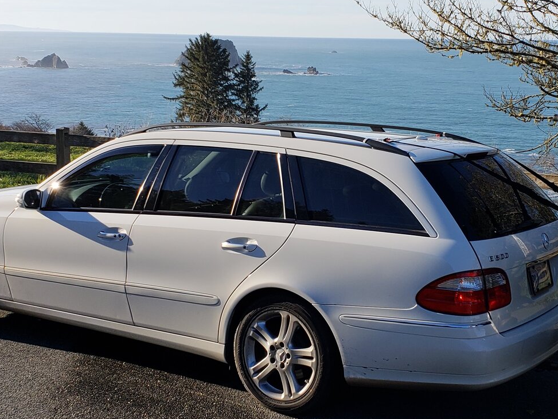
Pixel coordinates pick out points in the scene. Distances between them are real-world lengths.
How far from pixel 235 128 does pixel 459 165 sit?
4.99ft

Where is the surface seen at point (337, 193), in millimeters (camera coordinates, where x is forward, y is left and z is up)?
(4500, -331, 92)

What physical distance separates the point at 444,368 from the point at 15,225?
10.7 feet

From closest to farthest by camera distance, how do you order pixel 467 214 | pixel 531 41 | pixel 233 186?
1. pixel 467 214
2. pixel 233 186
3. pixel 531 41

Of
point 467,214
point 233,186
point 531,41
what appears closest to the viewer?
point 467,214

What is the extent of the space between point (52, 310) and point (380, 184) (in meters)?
2.57

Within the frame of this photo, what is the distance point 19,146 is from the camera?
2216 cm

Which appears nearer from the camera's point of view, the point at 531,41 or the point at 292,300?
the point at 292,300

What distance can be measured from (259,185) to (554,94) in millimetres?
11822

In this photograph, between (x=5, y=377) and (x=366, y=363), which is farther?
(x=5, y=377)

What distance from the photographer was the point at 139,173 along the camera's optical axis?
5.43 metres

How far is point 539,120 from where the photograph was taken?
44.6 feet

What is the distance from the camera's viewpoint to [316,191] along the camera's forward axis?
4.57 meters

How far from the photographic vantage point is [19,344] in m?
5.88

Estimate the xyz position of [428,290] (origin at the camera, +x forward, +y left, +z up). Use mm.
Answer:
(4033, -758, -406)

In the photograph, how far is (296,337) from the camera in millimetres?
4531

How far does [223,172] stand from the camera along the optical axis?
5009 millimetres

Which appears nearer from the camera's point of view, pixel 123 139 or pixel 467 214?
pixel 467 214

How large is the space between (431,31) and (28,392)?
37.5 feet

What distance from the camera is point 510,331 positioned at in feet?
13.4

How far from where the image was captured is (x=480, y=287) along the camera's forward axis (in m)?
3.98

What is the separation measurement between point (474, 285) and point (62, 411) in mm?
2417

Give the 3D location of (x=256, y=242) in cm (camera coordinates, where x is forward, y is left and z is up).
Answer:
(463, 12, -19)
